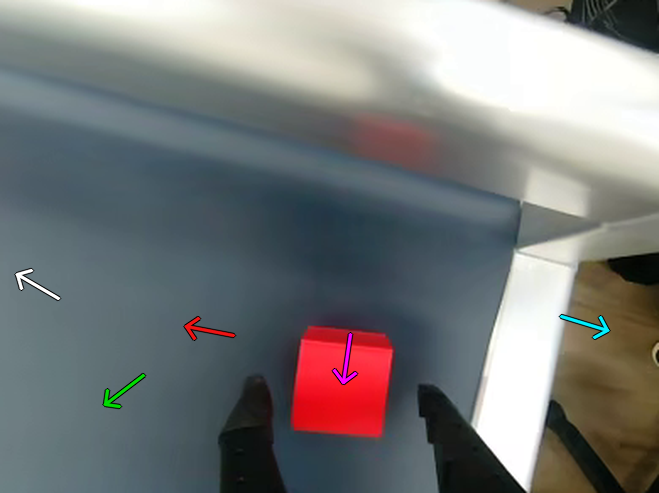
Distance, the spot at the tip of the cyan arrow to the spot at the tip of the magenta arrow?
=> 1.02 meters
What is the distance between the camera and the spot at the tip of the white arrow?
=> 0.19 meters
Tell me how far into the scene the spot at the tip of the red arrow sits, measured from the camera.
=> 0.19 meters
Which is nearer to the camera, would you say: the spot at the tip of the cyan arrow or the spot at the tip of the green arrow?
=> the spot at the tip of the green arrow
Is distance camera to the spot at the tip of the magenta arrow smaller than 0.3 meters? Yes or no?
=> yes
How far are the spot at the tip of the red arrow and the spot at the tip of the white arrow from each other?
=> 0.07 meters
